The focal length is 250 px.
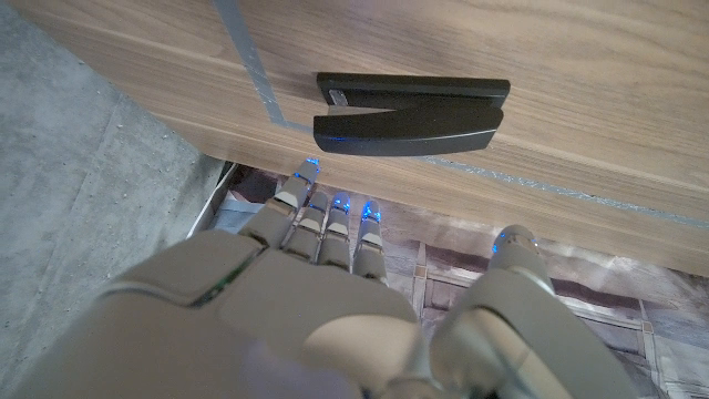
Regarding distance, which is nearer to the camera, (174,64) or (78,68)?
(174,64)

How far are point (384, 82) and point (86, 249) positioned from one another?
469 millimetres

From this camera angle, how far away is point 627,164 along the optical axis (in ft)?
0.799

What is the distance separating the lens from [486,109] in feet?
0.597

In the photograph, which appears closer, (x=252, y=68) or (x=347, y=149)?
(x=347, y=149)

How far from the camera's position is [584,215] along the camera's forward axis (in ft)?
1.309

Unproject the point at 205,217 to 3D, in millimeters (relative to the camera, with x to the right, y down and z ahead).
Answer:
(-316, 19, 506)

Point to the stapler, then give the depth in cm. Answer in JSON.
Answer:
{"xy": [410, 114], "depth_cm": 19.1}

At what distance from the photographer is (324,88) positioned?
219mm

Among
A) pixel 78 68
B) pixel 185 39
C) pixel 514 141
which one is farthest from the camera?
pixel 78 68

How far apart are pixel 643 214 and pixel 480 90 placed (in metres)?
0.363

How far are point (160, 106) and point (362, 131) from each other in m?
0.344

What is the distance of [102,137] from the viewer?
13.37 inches

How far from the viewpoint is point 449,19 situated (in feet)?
0.482

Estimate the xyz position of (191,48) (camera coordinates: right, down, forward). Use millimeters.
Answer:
(-152, -133, 222)

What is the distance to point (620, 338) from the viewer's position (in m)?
0.575

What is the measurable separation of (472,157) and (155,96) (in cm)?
42.0

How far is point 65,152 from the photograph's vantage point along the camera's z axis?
0.301 meters
